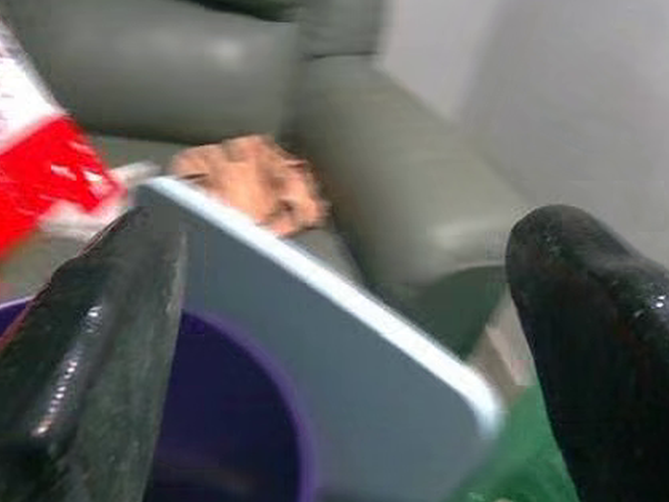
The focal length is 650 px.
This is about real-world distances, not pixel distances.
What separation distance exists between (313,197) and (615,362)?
894 mm

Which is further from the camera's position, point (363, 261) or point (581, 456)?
point (363, 261)

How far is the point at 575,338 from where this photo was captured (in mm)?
82

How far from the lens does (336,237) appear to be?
0.920 m

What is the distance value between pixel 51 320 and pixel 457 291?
2.686ft

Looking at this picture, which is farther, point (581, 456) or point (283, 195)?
point (283, 195)

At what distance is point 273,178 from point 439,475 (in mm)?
577

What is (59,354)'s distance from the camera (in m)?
0.061

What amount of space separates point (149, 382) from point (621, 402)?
0.053 metres

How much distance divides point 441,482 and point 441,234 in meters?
0.398

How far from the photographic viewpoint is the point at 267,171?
99.3 cm

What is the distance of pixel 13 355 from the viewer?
62 millimetres

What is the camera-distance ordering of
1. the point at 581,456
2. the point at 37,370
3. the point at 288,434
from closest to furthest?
1. the point at 37,370
2. the point at 581,456
3. the point at 288,434

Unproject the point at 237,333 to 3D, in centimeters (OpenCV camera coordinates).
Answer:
(-7.8, 6.5, 51.7)

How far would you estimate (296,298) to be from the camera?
1.747ft

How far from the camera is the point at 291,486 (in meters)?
0.447

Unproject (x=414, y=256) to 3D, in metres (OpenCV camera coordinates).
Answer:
(0.102, 0.006, 0.839)

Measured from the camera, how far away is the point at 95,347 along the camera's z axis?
6.3cm

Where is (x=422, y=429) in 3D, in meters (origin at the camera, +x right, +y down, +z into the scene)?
(0.065, 0.133, 0.499)

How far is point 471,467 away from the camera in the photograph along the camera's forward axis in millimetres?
488

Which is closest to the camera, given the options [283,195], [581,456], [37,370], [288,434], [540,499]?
[37,370]

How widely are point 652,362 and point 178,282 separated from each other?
0.062 meters

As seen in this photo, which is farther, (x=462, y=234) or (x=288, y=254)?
(x=462, y=234)
